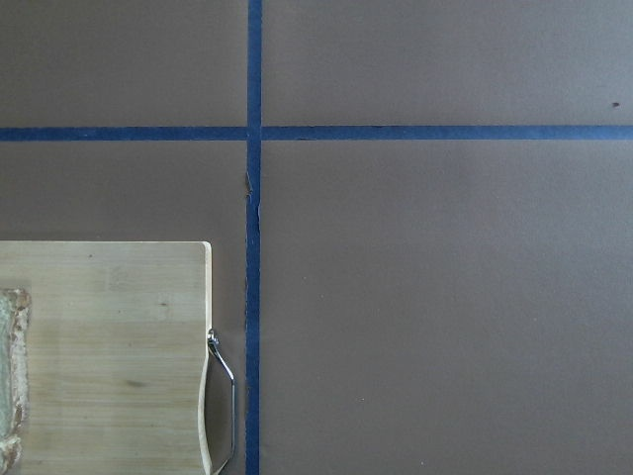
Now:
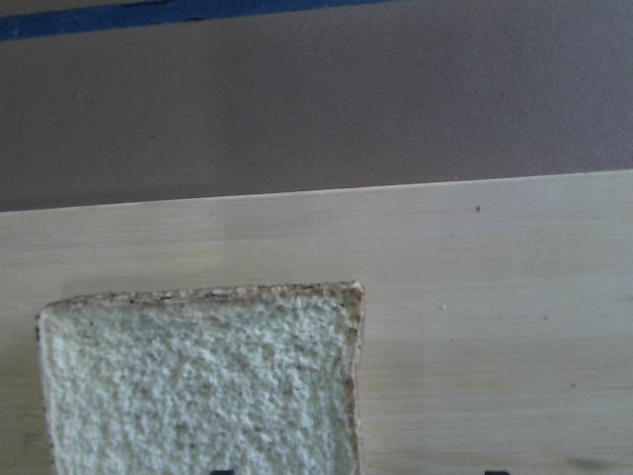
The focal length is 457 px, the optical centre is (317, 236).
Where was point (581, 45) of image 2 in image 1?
[161, 173]
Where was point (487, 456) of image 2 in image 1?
[87, 378]
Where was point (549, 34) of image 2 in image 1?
[146, 166]
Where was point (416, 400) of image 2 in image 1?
[55, 349]
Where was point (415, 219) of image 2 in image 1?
[60, 259]
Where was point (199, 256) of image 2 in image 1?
out of view
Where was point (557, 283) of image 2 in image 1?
[125, 294]
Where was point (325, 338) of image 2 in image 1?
[2, 316]
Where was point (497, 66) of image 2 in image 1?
[119, 181]
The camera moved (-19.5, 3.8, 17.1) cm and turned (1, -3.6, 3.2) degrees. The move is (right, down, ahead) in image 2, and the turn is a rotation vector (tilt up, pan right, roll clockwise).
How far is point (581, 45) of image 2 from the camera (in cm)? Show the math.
Same point in image 1: (161, 173)
Lens distortion: small
Without the rotation = (161, 173) rotated by (-1, 3.6, -3.2) degrees = (190, 190)
Disparity in x = 190 - 581 = -391 px
Pixels from centre = 190 - 317 = -127 px
Depth = (focal length × move right - pixels from centre × move ahead) / disparity = (457 × (-19.5) - (-127) × 17.1) / (-391) = (-8911.5 - (-2171.7)) / (-391) = -6739.8 / (-391) = 17.2 cm
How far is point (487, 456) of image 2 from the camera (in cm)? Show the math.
Same point in image 1: (87, 378)
Lens distortion: small
Without the rotation = (87, 378) rotated by (-1, 3.6, -3.2) degrees = (129, 394)
Disparity in x = 129 - 487 = -358 px
Pixels from centre = 129 - 317 = -188 px
Depth = (focal length × move right - pixels from centre × move ahead) / disparity = (457 × (-19.5) - (-188) × 17.1) / (-358) = (-8911.5 - (-3214.8)) / (-358) = -5696.7 / (-358) = 15.9 cm
